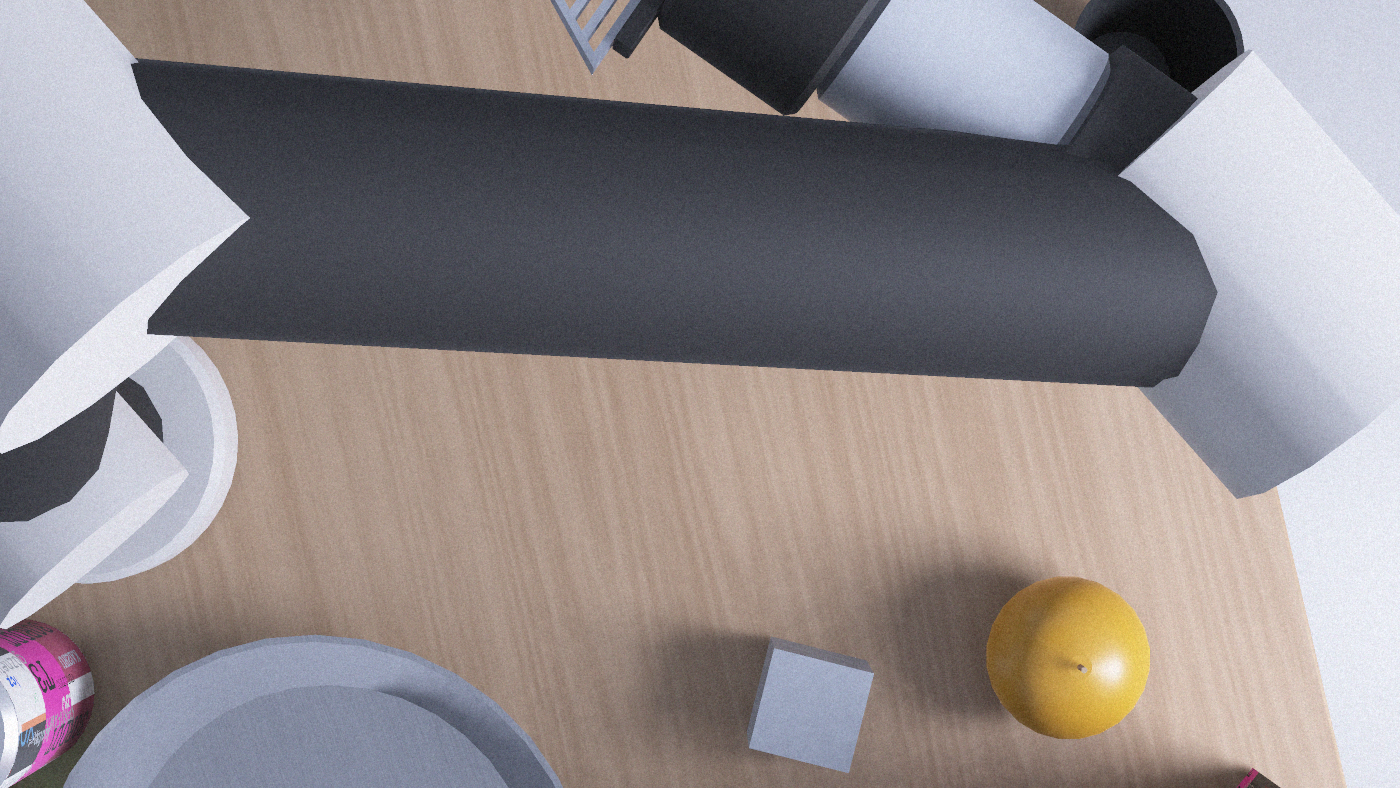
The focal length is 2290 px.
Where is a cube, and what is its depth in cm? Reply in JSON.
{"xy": [809, 704], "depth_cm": 97.6}
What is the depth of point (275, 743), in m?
1.02
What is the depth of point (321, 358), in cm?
101.8
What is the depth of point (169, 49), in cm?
101.7
